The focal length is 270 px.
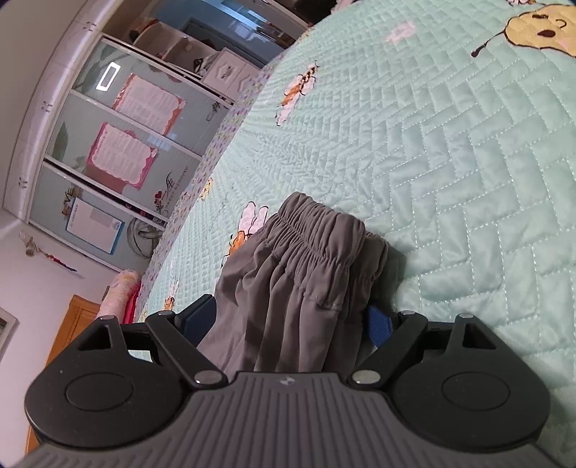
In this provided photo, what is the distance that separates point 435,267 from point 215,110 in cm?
254.0

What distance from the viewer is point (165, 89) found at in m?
1.985

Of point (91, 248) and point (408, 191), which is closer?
point (408, 191)

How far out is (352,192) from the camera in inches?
7.39

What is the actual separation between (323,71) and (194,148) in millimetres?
2226

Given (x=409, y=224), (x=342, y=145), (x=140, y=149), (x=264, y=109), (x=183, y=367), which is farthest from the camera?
(x=140, y=149)

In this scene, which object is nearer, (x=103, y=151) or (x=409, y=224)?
(x=409, y=224)

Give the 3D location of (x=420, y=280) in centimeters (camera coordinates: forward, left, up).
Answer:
(11.5, -6.1, -2.0)

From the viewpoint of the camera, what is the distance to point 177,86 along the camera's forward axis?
6.592 feet

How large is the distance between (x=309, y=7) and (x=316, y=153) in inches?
63.89

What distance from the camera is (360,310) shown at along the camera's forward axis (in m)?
0.115

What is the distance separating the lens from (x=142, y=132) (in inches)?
81.26

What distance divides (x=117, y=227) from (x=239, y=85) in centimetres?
184.4

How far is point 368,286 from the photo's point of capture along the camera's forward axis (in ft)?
0.390

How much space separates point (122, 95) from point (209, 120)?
0.908 meters

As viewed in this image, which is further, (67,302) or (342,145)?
(67,302)

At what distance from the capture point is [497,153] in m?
0.098

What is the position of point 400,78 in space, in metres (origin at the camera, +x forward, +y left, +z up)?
(0.190, -0.096, 0.138)

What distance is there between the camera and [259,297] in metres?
0.136

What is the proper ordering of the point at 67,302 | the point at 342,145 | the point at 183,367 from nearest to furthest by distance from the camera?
the point at 183,367, the point at 342,145, the point at 67,302

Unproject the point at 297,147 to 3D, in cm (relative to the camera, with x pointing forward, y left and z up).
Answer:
(31.5, -0.9, 10.9)

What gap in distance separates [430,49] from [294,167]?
193 mm

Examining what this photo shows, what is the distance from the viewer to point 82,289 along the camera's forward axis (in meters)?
1.955
